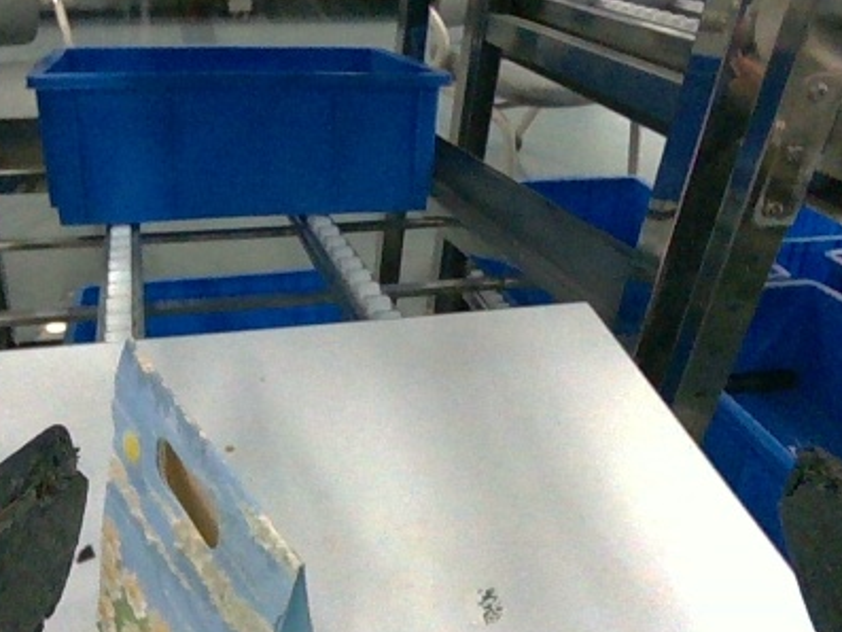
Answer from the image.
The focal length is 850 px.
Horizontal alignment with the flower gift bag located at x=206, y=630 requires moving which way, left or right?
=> left
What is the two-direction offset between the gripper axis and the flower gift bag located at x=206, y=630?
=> left 0.064 m, then down 0.182 m
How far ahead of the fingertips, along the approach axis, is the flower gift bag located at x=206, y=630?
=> 0.110 m
